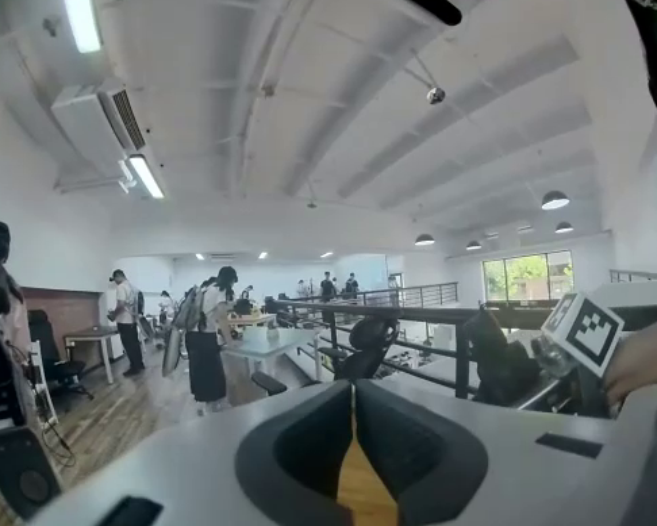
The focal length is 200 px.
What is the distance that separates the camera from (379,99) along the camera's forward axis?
211.7 cm

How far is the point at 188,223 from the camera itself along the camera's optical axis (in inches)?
144.56

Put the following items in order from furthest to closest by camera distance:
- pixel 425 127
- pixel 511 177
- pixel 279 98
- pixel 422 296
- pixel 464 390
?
1. pixel 422 296
2. pixel 511 177
3. pixel 425 127
4. pixel 279 98
5. pixel 464 390

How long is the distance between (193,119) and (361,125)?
2.153 meters

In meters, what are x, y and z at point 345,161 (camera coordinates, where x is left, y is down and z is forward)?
(-0.277, -1.822, 3.490)

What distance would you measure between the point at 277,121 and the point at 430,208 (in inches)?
166.08

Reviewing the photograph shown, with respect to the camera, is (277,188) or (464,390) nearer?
(464,390)

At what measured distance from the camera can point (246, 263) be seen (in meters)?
5.521

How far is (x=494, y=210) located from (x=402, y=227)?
103.12 inches

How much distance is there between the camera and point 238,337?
5.816ft

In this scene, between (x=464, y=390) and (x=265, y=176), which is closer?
(x=464, y=390)

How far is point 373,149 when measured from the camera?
3196mm

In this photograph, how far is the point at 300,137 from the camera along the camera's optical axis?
273.5cm

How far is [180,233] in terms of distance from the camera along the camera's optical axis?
3.606 meters

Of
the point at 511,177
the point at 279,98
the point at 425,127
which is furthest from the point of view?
the point at 511,177

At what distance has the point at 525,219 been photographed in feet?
13.617

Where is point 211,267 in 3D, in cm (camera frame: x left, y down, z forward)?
(315.9, 6.8, 520.5)

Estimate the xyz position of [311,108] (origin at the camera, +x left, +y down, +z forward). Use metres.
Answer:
(0.238, -1.893, 2.230)

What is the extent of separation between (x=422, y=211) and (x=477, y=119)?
2.958m

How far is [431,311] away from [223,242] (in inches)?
160.01

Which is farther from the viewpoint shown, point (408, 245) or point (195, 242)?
point (408, 245)

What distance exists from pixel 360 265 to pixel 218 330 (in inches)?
157.26

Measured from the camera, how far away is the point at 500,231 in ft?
15.176
